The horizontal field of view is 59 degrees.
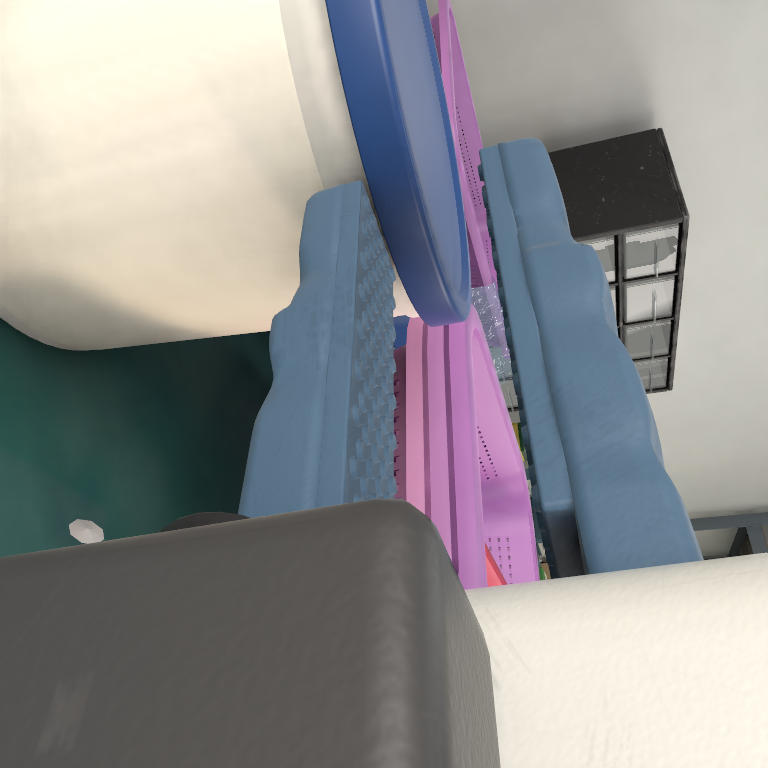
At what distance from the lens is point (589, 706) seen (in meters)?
0.047

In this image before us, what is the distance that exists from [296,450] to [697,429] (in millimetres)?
1714

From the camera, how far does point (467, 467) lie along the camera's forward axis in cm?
23.2

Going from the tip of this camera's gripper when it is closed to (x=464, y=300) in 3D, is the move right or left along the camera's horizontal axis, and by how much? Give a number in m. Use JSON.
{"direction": "right", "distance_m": 0.021}

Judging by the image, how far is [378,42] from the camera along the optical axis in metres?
0.115

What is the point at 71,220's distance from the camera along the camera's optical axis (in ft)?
0.482

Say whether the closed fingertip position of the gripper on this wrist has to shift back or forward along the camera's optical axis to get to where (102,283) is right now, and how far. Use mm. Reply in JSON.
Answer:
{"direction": "forward", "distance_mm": 24}

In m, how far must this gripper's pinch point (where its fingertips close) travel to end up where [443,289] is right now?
0.021

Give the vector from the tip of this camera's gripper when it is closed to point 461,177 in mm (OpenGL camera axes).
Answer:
(58, 123, -377)

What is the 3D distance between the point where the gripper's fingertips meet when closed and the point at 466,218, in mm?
427

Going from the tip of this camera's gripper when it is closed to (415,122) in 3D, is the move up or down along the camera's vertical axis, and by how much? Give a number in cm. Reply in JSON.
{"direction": "up", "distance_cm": 2.6}

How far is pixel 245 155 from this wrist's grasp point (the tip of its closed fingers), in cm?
2.9

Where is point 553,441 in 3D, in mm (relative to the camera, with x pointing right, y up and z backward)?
(19, -6, -75)

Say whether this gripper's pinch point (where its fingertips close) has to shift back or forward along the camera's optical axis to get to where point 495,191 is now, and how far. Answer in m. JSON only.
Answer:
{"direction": "back", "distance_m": 0.023}

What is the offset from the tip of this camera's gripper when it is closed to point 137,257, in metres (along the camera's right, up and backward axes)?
(-0.054, -0.003, -0.017)

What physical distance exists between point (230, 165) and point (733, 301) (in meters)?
1.267

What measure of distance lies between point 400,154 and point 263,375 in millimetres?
211

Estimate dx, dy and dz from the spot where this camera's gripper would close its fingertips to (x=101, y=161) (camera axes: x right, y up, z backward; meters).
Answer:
(-0.057, 0.014, -0.006)

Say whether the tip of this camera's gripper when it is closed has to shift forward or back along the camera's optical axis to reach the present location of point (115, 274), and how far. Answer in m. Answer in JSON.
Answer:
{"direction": "forward", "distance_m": 0.021}

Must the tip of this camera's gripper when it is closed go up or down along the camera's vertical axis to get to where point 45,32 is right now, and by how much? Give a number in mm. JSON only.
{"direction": "up", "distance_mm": 41}
